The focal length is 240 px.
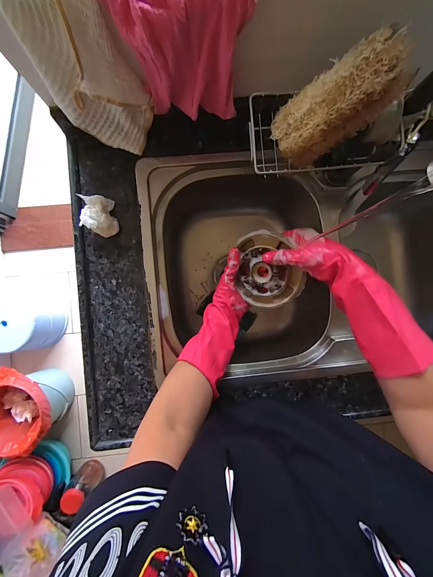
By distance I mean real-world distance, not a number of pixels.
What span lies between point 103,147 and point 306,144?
34.0 cm

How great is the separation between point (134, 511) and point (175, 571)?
6.2 centimetres

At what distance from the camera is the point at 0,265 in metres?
1.203

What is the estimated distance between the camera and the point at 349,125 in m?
0.272

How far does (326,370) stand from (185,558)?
0.355 m

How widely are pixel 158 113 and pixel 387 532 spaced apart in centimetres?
52.8

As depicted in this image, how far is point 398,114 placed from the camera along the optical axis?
27.7cm

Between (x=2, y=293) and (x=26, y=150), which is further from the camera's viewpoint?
(x=26, y=150)

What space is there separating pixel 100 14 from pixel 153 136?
0.559ft

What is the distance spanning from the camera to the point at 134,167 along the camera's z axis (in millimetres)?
426

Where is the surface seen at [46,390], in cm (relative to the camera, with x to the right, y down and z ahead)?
(-73.3, 43.8, 104.5)

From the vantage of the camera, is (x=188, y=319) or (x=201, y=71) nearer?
(x=201, y=71)

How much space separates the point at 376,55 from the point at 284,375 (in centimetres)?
42.3

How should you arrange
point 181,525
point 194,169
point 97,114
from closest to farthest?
point 181,525
point 97,114
point 194,169

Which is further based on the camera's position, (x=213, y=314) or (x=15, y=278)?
(x=15, y=278)

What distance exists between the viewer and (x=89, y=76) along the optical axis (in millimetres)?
302

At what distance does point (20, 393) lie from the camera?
1015 mm

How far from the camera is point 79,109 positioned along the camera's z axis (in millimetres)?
354

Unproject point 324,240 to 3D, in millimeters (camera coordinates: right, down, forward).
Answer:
(154, -69, 347)

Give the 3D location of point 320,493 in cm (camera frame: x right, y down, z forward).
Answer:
(8.4, 16.5, 19.6)

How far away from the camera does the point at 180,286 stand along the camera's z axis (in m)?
0.593

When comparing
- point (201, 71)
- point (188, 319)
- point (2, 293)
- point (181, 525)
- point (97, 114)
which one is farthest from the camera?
point (2, 293)

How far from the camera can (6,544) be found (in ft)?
2.648
